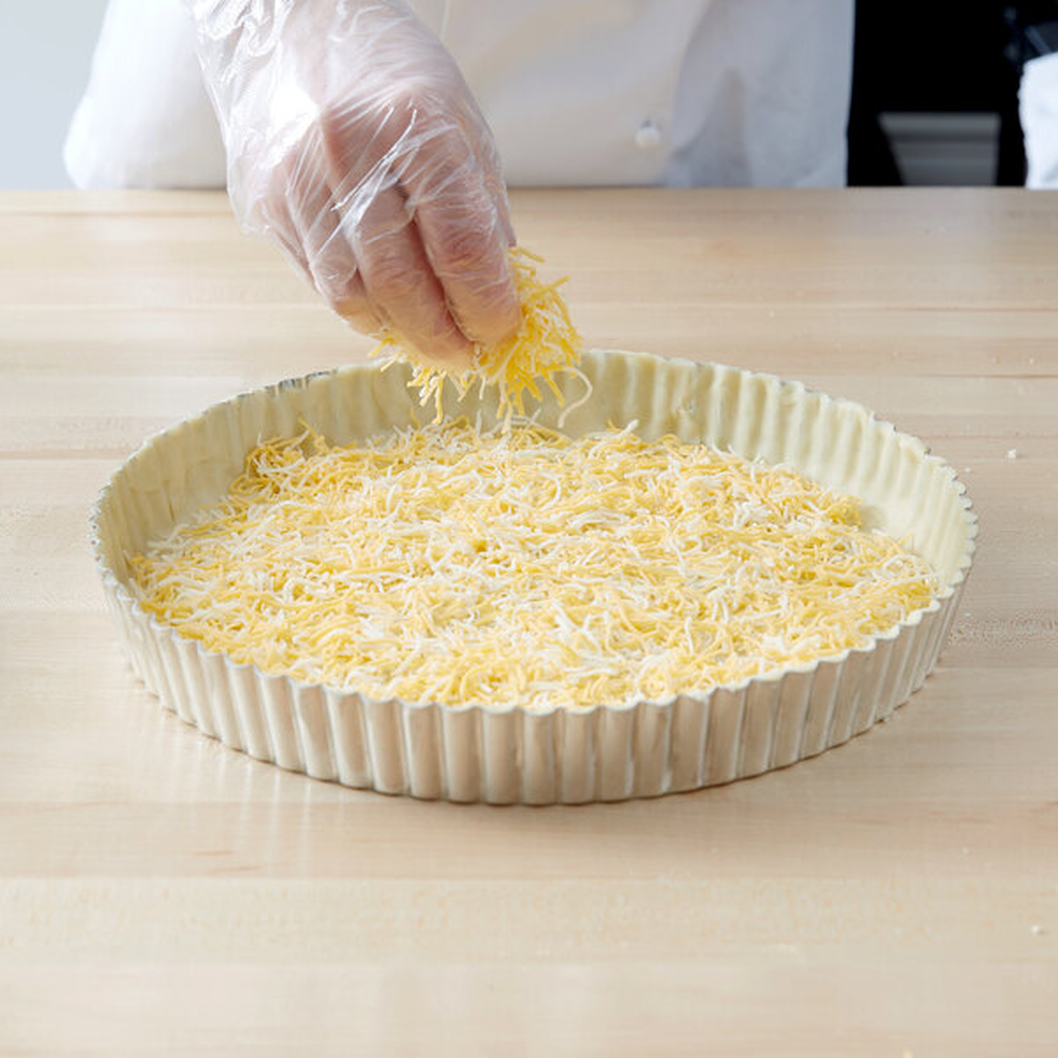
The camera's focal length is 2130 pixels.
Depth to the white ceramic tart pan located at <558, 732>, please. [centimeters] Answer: Somewhere near 60.2 centimeters.
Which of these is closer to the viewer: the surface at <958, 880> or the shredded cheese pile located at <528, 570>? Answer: the surface at <958, 880>
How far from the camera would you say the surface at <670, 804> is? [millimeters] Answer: Roughly 626 millimeters from the viewpoint.
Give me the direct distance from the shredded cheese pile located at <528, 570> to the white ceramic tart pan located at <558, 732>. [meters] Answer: ~0.111 meters
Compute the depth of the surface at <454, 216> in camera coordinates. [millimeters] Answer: I'd estimate 685 millimeters.
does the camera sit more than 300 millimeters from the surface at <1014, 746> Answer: Yes
